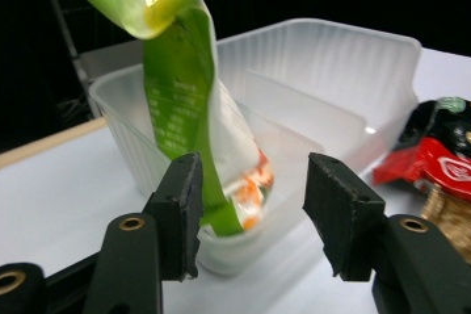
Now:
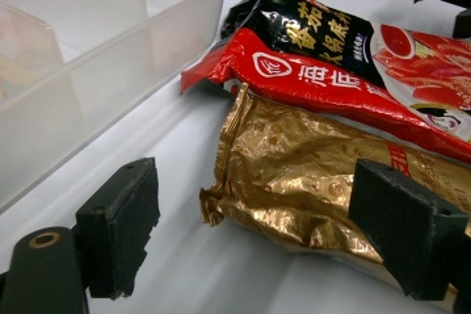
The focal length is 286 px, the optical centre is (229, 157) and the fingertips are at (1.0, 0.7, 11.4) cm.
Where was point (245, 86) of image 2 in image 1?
[438, 187]
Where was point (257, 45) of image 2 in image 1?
[442, 152]
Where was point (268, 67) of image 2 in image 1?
[455, 171]
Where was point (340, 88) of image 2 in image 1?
out of view
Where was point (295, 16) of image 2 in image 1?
out of view
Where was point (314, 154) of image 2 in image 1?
out of view
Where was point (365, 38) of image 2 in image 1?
out of view
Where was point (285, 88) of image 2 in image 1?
out of view
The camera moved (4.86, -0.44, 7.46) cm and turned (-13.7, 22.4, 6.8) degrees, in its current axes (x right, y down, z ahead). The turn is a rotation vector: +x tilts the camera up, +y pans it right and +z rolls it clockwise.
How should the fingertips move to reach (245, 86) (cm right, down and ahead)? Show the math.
In image 1: (438, 187)
Lens distortion: small
Without the rotation = (438, 187) rotated by (13.7, -22.4, -6.8) degrees = (298, 103)
Disparity in x = 298 − 245 = 53 px
Pixels from centre = 298 − 229 = 69 px
Depth = (focal length × move right − pixels from centre × move ahead) ÷ disparity = (286 × 4.86 − 69 × 7.46) ÷ 53 = (1389.96 − 514.74) ÷ 53 = 875.22 ÷ 53 = 16.5 cm
Right of the camera = (x − centre x) × depth ÷ focal length = (245 − 229) × 16.5 ÷ 286 = 0.9 cm
Down from the camera = (y − centre y) × depth ÷ focal length = (86 − 157) × 16.5 ÷ 286 = -4.1 cm
Offset = (right, down, depth) − fingertips = (0.9, -4.1, 16.5) − (1.0, 0.7, 11.4) = (-0.1, -4.8, 5.1) cm
If I closed now, would that point be between the fingertips? no
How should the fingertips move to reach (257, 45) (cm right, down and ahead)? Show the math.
In image 1: (442, 152)
Lens distortion: small
Without the rotation = (442, 152) rotated by (13.7, -22.4, -6.8) degrees = (301, 72)
Disparity in x = 301 − 257 = 44 px
Pixels from centre = 301 − 229 = 72 px
Depth = (focal length × move right − pixels from centre × move ahead) ÷ disparity = (286 × 4.86 − 72 × 7.46) ÷ 44 = (1389.96 − 537.12) ÷ 44 = 852.84 ÷ 44 = 19.4 cm
Right of the camera = (x − centre x) × depth ÷ focal length = (257 − 229) × 19.4 ÷ 286 = 1.9 cm
Down from the camera = (y − centre y) × depth ÷ focal length = (45 − 157) × 19.4 ÷ 286 = -7.6 cm
Offset = (right, down, depth) − fingertips = (1.9, -7.6, 19.4) − (1.0, 0.7, 11.4) = (0.9, -8.3, 8.0) cm
If I closed now, would that point be between the fingertips? no
